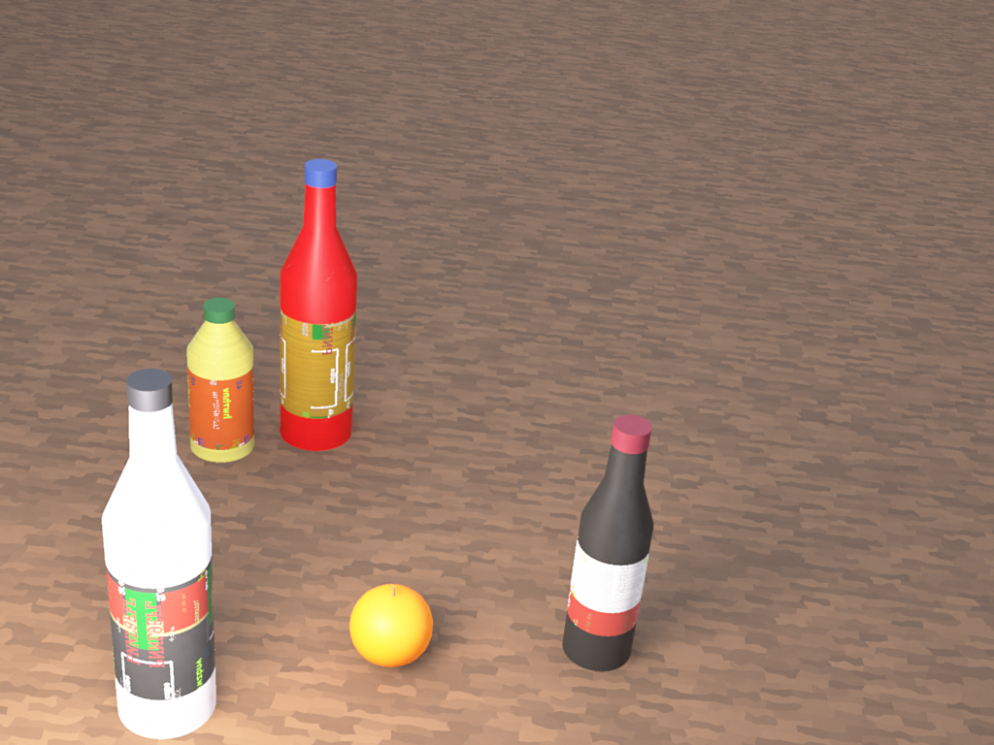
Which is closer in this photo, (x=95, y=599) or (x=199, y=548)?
(x=199, y=548)

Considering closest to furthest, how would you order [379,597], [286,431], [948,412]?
[379,597] → [286,431] → [948,412]

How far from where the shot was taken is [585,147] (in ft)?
7.204

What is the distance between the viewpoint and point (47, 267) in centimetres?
167.1

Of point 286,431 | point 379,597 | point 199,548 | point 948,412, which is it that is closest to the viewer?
point 199,548

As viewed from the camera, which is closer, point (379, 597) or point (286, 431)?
point (379, 597)

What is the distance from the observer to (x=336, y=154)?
2077 mm

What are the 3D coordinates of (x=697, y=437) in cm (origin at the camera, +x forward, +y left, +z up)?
(145.9, -22.1, -7.1)

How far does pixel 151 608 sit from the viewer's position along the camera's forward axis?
955 mm

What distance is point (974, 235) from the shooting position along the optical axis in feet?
6.618

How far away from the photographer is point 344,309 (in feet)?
4.273

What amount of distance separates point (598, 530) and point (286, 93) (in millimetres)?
1451

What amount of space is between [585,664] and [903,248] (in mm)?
1067

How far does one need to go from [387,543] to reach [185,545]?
0.336 metres

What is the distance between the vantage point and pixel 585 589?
1.091m

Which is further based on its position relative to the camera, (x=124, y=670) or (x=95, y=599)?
(x=95, y=599)

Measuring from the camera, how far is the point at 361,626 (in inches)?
42.57

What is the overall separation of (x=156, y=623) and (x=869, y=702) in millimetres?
593

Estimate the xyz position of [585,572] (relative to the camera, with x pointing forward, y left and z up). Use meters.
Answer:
(1.085, -0.073, -0.164)

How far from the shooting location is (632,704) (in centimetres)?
109.6

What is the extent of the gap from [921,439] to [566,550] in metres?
0.481

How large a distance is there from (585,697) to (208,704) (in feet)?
1.004

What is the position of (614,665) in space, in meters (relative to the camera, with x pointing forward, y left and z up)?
(1.128, -0.100, -0.250)
